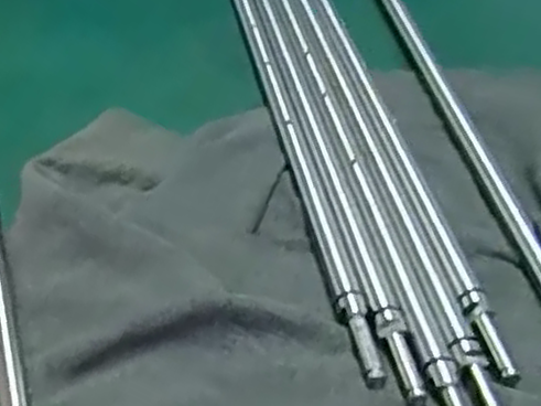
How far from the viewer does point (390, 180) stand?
26.4 cm

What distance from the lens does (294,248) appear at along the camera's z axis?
25.4cm

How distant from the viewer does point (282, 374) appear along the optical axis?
0.217 m

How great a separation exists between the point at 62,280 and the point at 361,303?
0.271ft

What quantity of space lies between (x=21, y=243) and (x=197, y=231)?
0.171 ft

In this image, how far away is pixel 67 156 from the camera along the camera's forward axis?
27.8 centimetres

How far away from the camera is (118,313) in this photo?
0.221 meters

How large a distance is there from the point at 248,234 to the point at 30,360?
71 millimetres

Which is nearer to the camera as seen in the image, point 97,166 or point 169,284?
point 169,284

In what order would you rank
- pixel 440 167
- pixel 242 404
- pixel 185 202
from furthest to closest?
pixel 440 167
pixel 185 202
pixel 242 404

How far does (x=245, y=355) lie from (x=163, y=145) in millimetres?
93

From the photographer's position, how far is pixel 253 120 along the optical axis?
11.65 inches

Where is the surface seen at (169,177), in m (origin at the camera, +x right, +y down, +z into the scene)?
(-0.032, -0.008, 0.270)

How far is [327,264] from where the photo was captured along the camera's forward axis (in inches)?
9.56

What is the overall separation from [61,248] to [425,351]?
10.3 cm

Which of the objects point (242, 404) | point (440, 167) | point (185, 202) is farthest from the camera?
point (440, 167)

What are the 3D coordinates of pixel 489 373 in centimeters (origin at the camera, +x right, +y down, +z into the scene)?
(5.4, 4.2, 21.5)

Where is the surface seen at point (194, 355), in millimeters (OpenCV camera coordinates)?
(-20, 39, 219)

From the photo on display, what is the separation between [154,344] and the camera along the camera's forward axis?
0.218 m

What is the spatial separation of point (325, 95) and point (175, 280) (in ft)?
0.349

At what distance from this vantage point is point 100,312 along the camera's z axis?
0.223m

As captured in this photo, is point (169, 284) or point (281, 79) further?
point (281, 79)
